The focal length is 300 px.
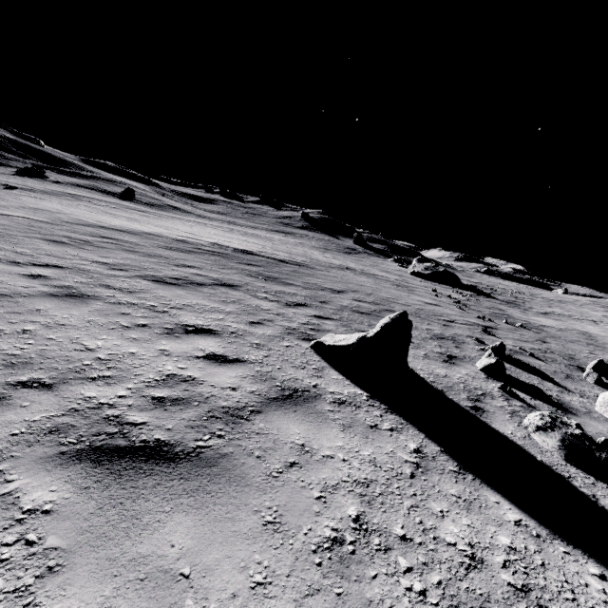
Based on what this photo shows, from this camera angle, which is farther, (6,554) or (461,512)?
(461,512)

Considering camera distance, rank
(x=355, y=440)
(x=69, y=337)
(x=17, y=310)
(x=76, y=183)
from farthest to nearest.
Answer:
1. (x=76, y=183)
2. (x=17, y=310)
3. (x=69, y=337)
4. (x=355, y=440)

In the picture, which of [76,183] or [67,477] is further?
[76,183]

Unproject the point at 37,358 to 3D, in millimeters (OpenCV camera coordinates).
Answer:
(-2719, 557, 3102)

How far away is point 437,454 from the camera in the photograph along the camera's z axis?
10.7 feet

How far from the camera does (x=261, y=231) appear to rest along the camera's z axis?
163 feet

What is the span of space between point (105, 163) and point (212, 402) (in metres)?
94.4

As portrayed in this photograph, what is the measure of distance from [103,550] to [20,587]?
1.05 feet

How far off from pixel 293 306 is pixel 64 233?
8.51 meters

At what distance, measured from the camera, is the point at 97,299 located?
204 inches

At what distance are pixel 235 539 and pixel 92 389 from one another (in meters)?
1.97

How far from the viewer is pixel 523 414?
5012mm

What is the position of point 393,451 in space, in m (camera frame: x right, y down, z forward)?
(0.92, 1.51, 3.11)

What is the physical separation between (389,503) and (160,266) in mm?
8713

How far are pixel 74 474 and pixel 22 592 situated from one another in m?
0.68

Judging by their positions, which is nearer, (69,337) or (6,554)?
(6,554)

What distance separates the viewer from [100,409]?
261 centimetres

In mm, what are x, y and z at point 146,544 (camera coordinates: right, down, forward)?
(-870, 1333, 1683)

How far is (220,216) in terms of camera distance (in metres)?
62.1

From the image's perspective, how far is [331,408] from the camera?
3615mm

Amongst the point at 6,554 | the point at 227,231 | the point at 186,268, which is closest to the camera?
the point at 6,554

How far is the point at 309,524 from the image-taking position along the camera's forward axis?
2.06 meters

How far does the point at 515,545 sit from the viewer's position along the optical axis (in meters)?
2.33
